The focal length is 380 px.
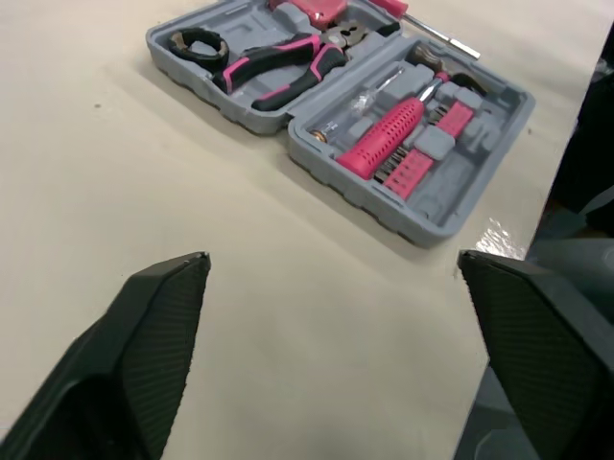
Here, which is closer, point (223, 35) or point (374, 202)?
point (374, 202)

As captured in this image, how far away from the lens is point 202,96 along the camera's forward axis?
24.7 cm

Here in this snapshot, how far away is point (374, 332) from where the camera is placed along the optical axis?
0.183 meters

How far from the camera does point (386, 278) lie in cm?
20.1

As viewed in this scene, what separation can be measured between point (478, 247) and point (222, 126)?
0.178 meters

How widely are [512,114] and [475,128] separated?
57mm

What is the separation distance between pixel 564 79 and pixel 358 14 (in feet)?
0.750

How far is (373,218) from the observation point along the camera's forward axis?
0.736ft

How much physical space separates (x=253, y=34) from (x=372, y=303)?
228mm

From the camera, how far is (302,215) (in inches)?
8.45

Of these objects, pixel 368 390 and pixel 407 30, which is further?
pixel 407 30

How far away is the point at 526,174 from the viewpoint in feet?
0.914

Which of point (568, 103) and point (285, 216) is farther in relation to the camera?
point (568, 103)

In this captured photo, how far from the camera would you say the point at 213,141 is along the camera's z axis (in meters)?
0.234

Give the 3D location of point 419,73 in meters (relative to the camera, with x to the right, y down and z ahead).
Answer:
(0.093, -0.130, 0.300)

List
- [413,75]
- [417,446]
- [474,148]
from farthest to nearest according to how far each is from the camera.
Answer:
[413,75] → [474,148] → [417,446]

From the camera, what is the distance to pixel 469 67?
0.319m

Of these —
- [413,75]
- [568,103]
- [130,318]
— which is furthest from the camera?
[568,103]

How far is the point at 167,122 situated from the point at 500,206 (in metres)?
0.226

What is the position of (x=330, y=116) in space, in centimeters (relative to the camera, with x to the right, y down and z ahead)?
(1.7, -7.8, 24.9)

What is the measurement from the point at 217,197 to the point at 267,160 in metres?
0.043

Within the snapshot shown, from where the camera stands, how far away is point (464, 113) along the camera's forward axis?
0.280 meters

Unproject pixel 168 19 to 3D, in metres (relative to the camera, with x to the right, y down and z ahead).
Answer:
(-0.112, -0.177, 0.306)
